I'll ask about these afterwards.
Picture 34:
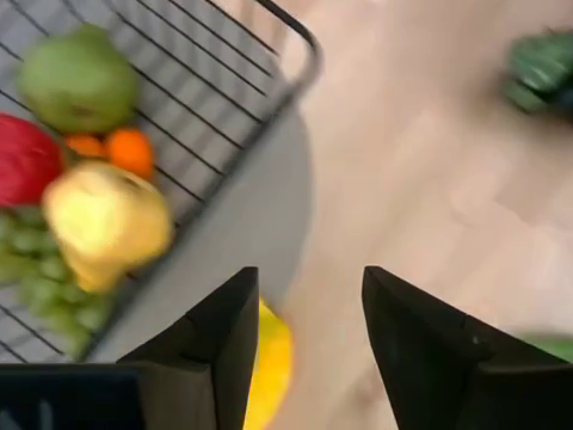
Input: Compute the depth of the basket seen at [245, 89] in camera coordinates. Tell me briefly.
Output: Around 34.2 cm.
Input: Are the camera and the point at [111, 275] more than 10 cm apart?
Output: Yes
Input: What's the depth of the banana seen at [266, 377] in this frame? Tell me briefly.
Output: Roughly 29.8 cm from the viewpoint.
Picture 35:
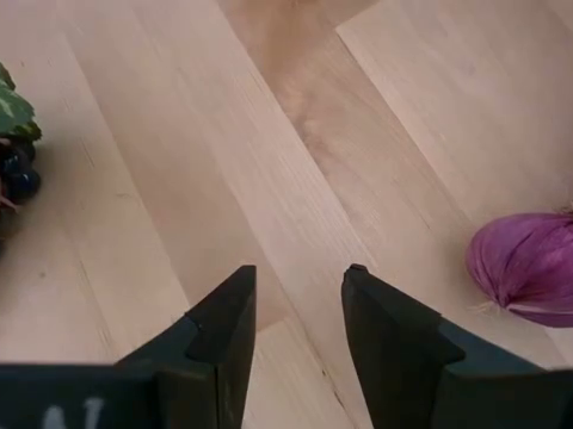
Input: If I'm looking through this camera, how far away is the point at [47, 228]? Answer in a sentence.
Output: The camera is 21.8 cm from the point at [47, 228].
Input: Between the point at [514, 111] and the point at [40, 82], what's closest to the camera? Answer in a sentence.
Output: The point at [514, 111] is in front.
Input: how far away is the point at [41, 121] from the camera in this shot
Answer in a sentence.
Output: The point at [41, 121] sits about 23.2 cm away.
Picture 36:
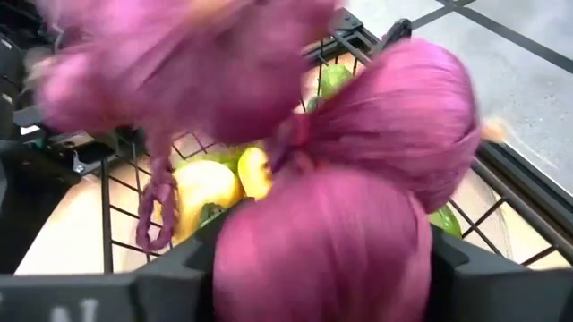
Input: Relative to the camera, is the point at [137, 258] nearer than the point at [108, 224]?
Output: No
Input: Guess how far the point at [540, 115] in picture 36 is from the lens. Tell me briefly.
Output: About 125.0 cm from the camera.
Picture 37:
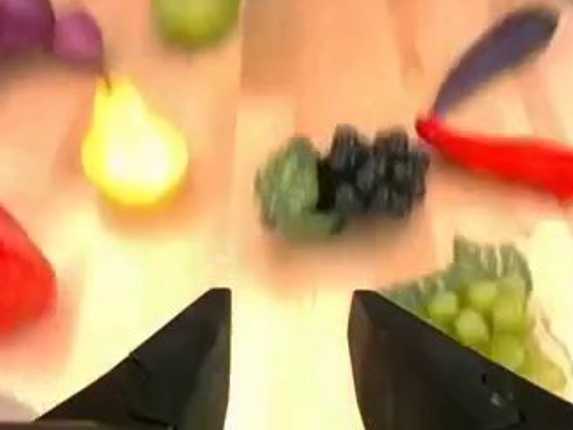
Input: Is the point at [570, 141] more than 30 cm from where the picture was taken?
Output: Yes
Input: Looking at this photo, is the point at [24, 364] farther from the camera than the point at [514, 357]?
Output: Yes
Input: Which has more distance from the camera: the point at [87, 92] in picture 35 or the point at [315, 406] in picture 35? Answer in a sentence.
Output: It's the point at [87, 92] in picture 35.
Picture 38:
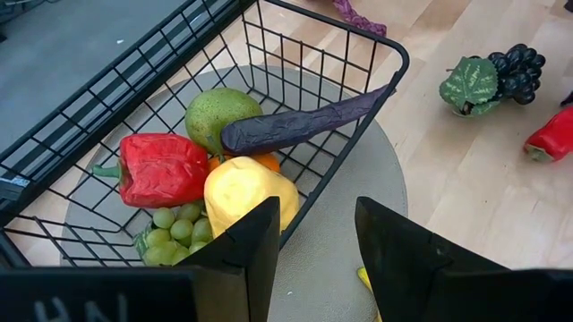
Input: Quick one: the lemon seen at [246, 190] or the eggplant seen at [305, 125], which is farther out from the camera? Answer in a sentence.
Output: The eggplant is further away.
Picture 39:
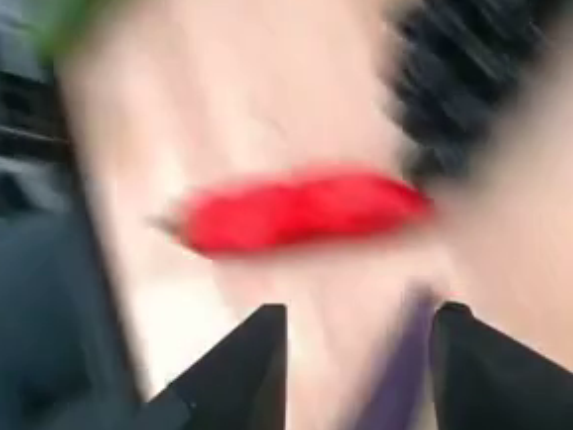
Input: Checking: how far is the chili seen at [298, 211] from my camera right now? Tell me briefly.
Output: Looks like 28.6 cm.
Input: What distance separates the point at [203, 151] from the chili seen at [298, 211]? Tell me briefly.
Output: About 8.9 cm, straight-line.
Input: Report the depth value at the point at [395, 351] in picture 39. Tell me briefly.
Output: Roughly 28.0 cm.
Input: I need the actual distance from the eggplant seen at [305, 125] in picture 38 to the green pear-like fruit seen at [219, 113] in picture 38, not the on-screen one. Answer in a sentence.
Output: They're about 8.6 cm apart.
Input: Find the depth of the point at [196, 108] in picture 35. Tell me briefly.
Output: Somewhere near 21.9 cm.
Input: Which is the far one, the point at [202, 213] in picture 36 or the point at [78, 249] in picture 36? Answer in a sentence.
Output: I think the point at [78, 249] in picture 36.
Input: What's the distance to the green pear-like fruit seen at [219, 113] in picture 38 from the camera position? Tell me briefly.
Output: Somewhere near 28.9 cm.
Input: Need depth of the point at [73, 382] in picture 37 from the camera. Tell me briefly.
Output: Roughly 33.5 cm from the viewpoint.
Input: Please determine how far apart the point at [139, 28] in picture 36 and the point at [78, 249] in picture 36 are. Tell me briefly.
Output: Around 36.1 cm, point to point.
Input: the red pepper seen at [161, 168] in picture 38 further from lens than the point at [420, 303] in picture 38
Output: Yes
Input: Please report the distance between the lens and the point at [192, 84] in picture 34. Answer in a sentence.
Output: The point at [192, 84] in picture 34 sits about 33.9 cm away.
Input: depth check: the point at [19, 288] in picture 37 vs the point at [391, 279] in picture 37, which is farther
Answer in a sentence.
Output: The point at [391, 279] in picture 37, it's more distant.
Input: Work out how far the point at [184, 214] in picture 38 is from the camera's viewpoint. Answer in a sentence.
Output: It's 26.4 cm away.
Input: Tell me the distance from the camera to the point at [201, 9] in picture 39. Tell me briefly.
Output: 36.2 cm from the camera.
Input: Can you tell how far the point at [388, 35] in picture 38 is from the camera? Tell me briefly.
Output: 42.2 cm, roughly.
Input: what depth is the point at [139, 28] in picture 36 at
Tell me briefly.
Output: 7.8 cm, roughly.
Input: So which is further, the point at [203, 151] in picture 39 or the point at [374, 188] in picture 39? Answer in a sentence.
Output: It's the point at [203, 151] in picture 39.
